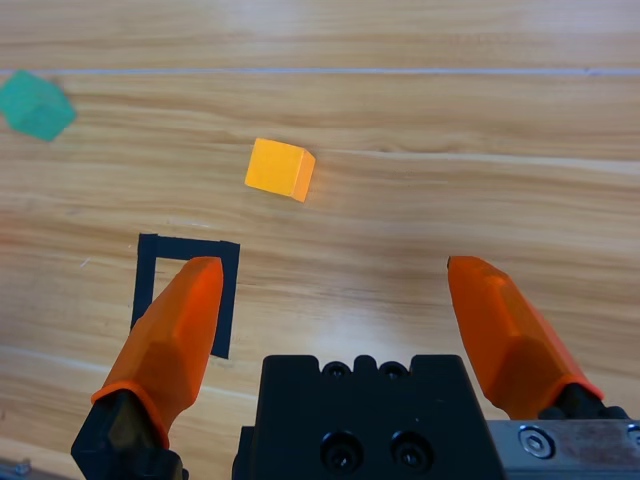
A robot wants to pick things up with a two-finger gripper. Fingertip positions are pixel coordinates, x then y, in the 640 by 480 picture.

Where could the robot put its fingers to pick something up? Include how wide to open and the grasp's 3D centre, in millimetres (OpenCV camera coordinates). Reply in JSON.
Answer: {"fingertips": [[244, 168], [328, 186]], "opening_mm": 75, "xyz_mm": [-29, -59, 326]}

